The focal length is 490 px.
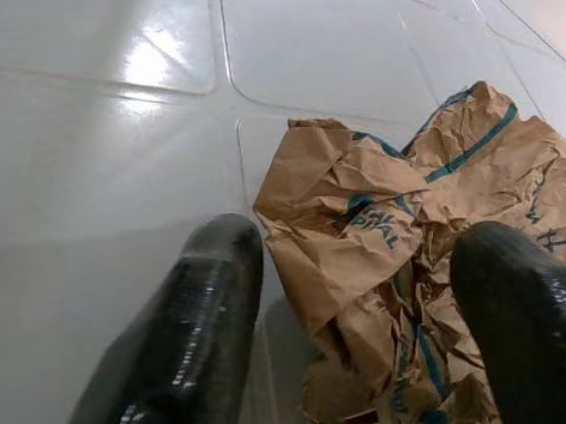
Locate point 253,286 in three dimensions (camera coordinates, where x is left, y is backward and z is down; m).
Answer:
(0.005, -0.085, 0.013)

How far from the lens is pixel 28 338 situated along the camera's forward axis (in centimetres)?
8.8

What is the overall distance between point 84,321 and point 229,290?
0.035m

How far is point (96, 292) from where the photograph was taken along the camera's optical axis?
0.320ft

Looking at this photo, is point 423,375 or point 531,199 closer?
point 423,375

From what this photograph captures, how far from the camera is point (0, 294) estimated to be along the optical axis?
90mm

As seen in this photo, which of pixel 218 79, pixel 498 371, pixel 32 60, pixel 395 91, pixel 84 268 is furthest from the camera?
pixel 395 91

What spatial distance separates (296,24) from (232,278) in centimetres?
14.5

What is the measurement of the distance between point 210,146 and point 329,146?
0.037 m

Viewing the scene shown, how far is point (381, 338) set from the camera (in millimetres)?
93

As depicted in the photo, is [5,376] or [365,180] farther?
[365,180]

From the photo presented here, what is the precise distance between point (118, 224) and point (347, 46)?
13.4cm

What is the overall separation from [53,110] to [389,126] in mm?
115

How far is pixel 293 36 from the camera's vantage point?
0.186m

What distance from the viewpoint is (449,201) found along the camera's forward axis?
13.1 centimetres

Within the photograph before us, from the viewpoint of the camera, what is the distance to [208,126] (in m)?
0.138

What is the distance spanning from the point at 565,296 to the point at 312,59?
0.139m

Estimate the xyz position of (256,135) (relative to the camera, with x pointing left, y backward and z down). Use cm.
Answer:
(0.8, -14.4, -2.2)

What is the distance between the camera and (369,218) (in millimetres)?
108

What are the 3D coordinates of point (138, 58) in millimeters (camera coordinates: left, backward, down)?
(41, -140, -44)

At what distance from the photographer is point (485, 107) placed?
15.1 cm

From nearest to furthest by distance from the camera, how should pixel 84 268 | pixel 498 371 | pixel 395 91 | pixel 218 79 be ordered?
pixel 498 371 → pixel 84 268 → pixel 218 79 → pixel 395 91

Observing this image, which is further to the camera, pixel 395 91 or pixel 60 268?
pixel 395 91
